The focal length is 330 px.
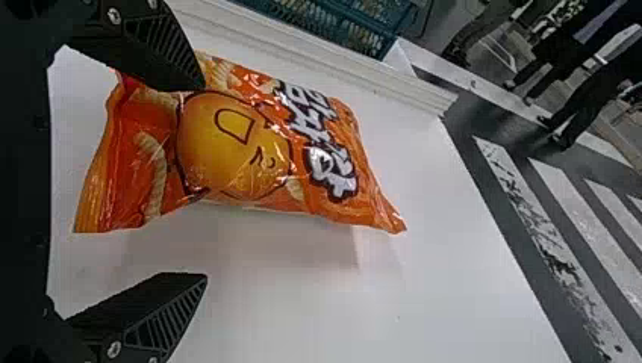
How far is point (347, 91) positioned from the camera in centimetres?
47.6

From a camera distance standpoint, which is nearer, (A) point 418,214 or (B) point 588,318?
(A) point 418,214

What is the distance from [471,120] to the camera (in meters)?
2.846

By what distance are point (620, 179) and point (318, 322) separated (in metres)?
5.246

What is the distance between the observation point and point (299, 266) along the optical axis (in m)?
0.257

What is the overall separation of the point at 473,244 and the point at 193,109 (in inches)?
13.36

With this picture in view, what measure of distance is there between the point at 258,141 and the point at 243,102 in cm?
3.3

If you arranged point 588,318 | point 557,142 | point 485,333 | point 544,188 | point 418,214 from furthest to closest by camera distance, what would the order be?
1. point 557,142
2. point 544,188
3. point 588,318
4. point 418,214
5. point 485,333

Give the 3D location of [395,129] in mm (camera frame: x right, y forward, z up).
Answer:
(100, 473, 73)

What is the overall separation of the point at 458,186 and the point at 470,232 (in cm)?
7.7

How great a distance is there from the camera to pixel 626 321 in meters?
1.964

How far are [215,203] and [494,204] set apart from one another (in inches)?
85.55

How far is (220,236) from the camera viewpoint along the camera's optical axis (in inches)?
9.49

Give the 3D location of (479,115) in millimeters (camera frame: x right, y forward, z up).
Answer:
(1414, 3026, 596)

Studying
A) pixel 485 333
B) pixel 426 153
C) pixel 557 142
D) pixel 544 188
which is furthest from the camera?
pixel 557 142

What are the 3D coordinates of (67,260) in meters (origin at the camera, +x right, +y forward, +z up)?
(-0.147, 0.185, -0.046)

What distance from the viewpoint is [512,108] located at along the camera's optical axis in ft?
12.308

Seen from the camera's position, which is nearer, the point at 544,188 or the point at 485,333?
the point at 485,333

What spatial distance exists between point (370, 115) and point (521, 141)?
128.47 inches

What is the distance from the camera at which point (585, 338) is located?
5.481ft

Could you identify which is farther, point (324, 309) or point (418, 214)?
point (418, 214)

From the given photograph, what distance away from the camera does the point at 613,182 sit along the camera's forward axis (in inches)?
150.76

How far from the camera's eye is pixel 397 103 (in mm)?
527
